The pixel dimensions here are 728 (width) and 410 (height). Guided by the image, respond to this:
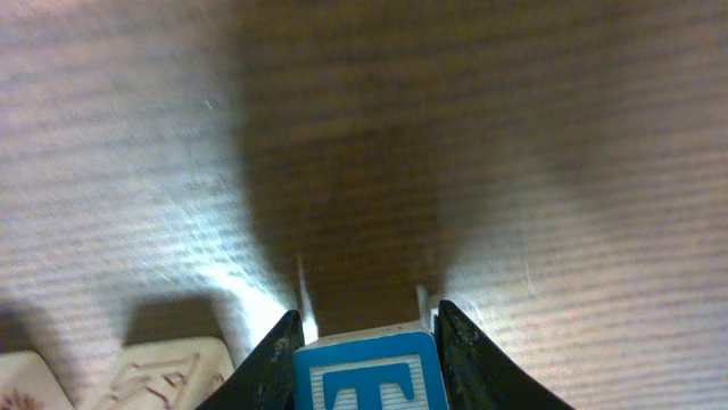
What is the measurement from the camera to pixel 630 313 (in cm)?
10.7

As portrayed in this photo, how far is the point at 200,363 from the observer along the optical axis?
9.5 centimetres

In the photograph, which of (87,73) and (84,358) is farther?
(84,358)

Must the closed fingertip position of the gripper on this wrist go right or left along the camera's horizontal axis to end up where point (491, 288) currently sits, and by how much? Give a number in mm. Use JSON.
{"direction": "right", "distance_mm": 36}

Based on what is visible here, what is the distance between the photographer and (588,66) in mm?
81

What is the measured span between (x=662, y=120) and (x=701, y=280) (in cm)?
5.1

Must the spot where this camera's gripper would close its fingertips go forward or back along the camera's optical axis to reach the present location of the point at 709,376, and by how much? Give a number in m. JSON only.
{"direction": "forward", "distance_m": 0.022}

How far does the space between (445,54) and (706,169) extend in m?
0.07

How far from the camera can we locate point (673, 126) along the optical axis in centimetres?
8.7

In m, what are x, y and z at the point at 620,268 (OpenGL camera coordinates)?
(0.072, -0.018, -0.101)

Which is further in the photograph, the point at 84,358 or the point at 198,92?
the point at 84,358

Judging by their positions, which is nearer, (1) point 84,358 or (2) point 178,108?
(2) point 178,108

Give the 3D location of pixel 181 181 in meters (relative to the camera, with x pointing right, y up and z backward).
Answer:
(-0.042, 0.005, -0.087)

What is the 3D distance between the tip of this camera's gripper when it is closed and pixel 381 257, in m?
0.02

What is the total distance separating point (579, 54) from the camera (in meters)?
0.08

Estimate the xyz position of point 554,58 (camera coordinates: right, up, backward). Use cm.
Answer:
(4.2, 3.2, -8.0)

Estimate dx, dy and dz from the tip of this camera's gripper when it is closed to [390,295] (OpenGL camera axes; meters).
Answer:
(0.008, 0.010, -0.006)

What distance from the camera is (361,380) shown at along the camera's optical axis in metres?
0.07

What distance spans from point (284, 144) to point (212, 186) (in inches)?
0.81

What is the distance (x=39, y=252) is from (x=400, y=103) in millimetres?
96

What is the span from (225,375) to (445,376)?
6.0 cm

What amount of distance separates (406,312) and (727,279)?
0.09 meters

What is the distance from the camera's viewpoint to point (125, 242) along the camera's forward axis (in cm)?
9.2

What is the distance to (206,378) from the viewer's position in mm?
92

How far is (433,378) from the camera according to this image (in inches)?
2.75
